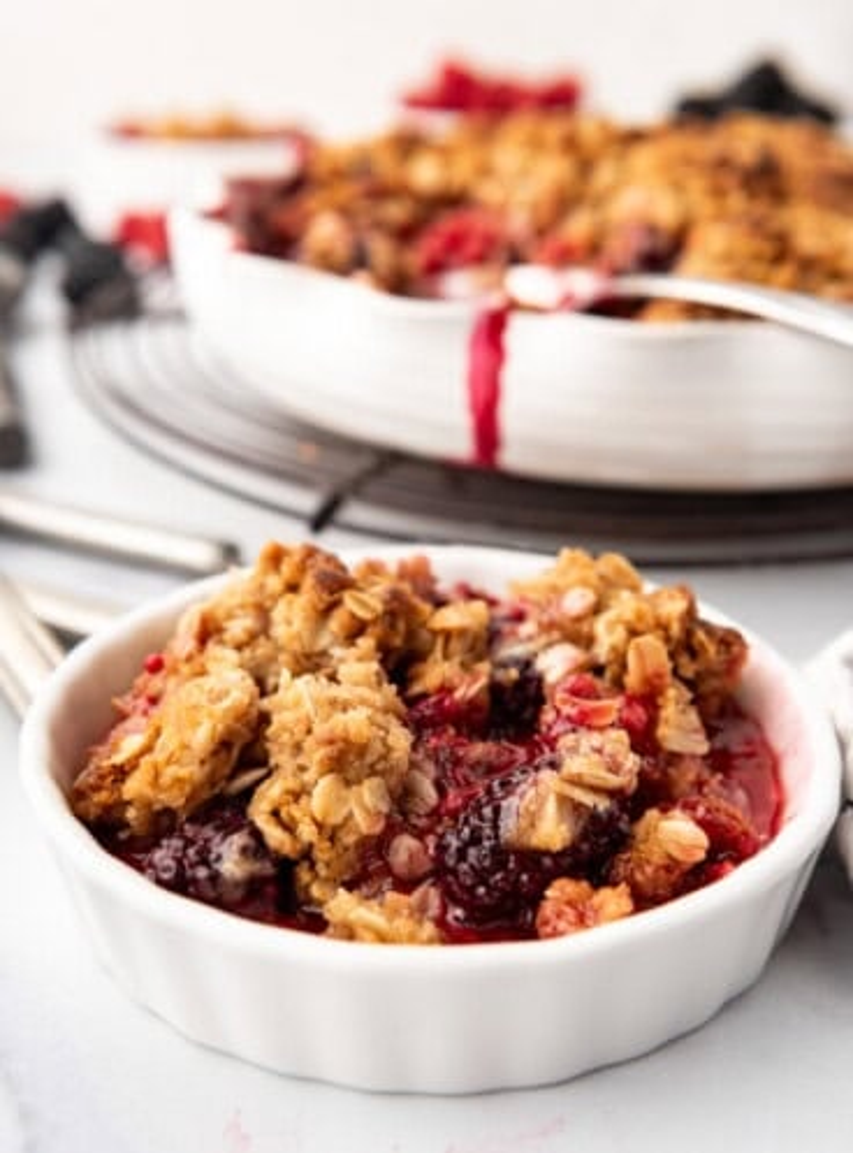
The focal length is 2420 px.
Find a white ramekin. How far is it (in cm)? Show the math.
Pixel: (425, 987)
Edge pixels: (70, 889), (773, 938)
Size in pixels = √((773 - 70)² + (938 - 889)²) = 705 px
Physical size ≈ 10.5 cm
Distance = focal length × physical size / size in pixels = 2420 × 10.5 / 705 = 36.0 cm
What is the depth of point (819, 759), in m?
0.392
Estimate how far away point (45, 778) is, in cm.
38.6
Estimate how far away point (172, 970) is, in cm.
36.6
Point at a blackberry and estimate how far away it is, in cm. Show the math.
Pixel: (515, 871)
Edge pixels: (436, 875), (629, 827)
Size in pixels = √((629 - 436)² + (875 - 827)²) = 199 px
Physical size ≈ 3.0 cm
Distance = focal length × physical size / size in pixels = 2420 × 3.0 / 199 = 36.5 cm
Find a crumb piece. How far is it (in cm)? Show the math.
Pixel: (332, 766)
Edge pixels: (304, 892), (362, 641)
Size in pixels = √((362 - 304)² + (892 - 641)²) = 258 px
Physical size ≈ 4.0 cm
Distance = focal length × physical size / size in pixels = 2420 × 4.0 / 258 = 37.5 cm
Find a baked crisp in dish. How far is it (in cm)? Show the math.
Pixel: (434, 752)
Edge pixels: (79, 773), (768, 745)
Size in pixels = √((768 - 79)² + (773 - 745)²) = 690 px
Physical size ≈ 11.0 cm
Distance = focal length × physical size / size in pixels = 2420 × 11.0 / 690 = 38.6 cm
